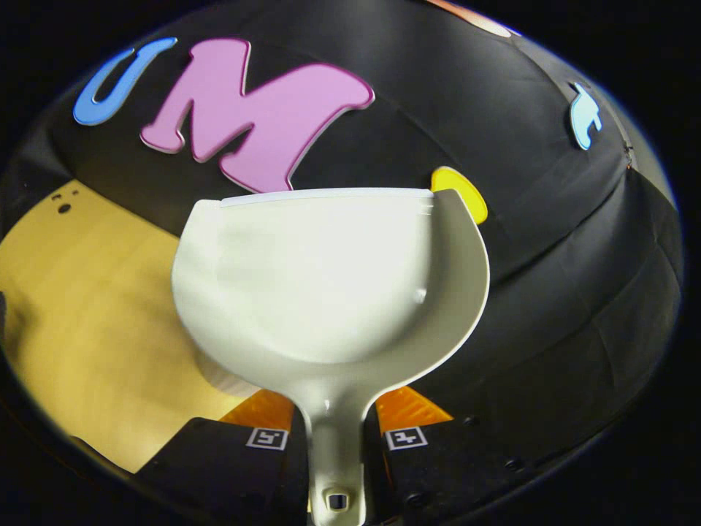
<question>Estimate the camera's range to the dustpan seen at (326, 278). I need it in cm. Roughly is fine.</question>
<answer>About 16 cm.</answer>
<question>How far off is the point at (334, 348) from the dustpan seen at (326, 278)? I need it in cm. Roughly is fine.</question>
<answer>About 5 cm.</answer>
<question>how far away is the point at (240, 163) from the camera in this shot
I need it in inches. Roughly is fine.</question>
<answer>About 11 in.</answer>
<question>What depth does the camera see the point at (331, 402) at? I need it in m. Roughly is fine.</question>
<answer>About 0.10 m.</answer>
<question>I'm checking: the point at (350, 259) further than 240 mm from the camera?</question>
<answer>No.</answer>
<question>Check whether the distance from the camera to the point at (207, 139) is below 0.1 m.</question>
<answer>No.</answer>
